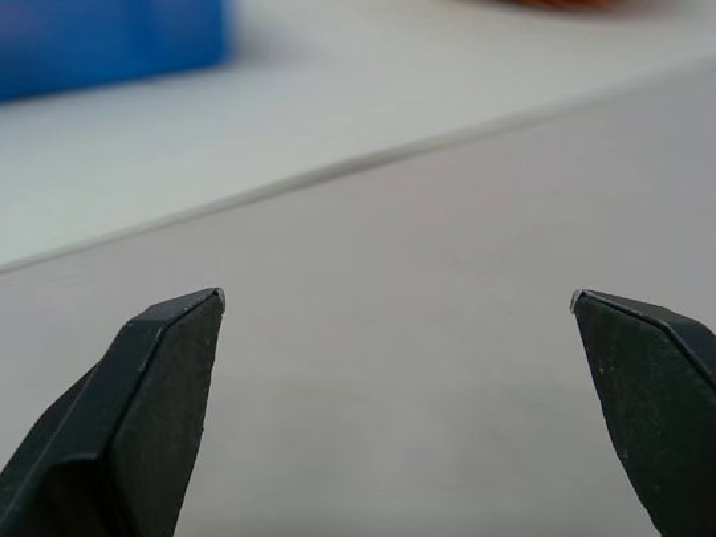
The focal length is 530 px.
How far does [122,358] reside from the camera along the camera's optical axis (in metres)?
0.068

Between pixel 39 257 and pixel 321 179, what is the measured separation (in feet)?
0.376

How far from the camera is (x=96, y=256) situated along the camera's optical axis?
189 millimetres

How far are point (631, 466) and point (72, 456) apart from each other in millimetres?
81

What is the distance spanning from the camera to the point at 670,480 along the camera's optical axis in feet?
0.239

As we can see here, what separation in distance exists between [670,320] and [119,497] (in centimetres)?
7.9

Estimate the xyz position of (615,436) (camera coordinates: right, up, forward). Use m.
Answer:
(0.044, -0.029, 0.088)

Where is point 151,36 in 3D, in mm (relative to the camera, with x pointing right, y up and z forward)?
(-103, 116, 259)

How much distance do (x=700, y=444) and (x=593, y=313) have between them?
0.034 meters

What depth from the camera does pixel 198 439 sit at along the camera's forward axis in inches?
3.37

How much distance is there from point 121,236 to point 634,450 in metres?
0.180

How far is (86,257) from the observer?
0.615 feet

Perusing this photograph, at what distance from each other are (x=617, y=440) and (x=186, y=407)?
0.232 feet

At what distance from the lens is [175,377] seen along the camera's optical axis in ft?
0.244

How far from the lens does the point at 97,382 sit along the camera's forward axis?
0.210 feet

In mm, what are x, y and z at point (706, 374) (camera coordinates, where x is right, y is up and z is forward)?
(45, -14, 67)

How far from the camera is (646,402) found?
0.258 feet

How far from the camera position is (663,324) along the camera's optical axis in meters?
0.077
